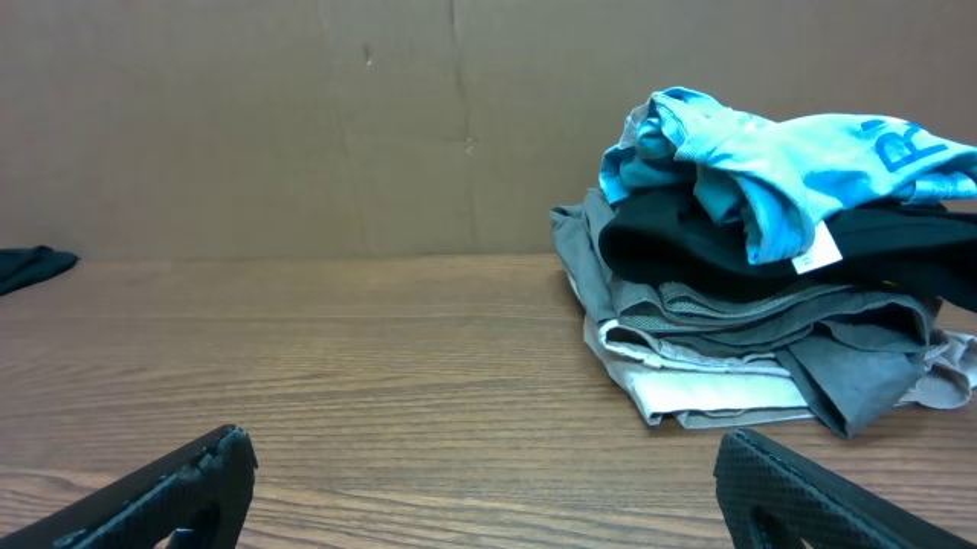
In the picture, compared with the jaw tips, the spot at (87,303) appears higher.
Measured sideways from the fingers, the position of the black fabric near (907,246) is 9.8 in right.
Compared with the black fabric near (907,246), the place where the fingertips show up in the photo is lower.
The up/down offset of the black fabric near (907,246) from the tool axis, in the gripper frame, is 1.4 in down.
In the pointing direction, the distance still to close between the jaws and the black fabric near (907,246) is 7.8 in.
